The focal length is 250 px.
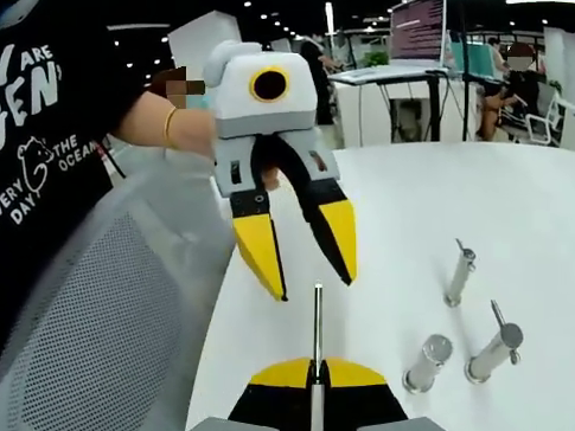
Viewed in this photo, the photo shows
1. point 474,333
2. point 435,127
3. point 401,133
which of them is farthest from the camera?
point 401,133

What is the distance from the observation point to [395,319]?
0.197 metres

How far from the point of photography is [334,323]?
0.210 m

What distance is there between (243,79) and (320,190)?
9.2cm

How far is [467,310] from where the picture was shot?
177mm

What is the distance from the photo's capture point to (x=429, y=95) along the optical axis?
26.19 inches

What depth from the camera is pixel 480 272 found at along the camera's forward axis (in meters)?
0.205

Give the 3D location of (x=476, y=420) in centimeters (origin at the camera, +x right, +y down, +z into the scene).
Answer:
(13.8, 14.6, 9.6)

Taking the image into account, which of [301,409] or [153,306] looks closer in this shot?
[301,409]

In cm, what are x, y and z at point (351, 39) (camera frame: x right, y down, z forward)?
(110.4, -337.2, 378.4)

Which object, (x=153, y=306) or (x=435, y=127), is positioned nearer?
(x=153, y=306)

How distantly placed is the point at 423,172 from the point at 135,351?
19.83 inches

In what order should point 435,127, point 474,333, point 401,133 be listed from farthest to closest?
1. point 401,133
2. point 435,127
3. point 474,333

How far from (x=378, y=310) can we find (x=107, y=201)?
1.031 ft

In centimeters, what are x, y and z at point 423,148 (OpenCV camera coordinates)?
(29.7, -15.8, 48.9)

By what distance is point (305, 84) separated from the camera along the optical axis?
6.40 inches

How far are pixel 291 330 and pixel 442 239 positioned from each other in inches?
8.09

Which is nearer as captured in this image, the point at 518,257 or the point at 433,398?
the point at 433,398

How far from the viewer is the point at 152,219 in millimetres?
285

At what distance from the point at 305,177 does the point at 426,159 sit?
0.390m

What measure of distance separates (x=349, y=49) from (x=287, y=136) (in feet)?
15.278

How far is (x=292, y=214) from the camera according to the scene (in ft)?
1.230

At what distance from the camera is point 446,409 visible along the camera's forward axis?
0.115 metres
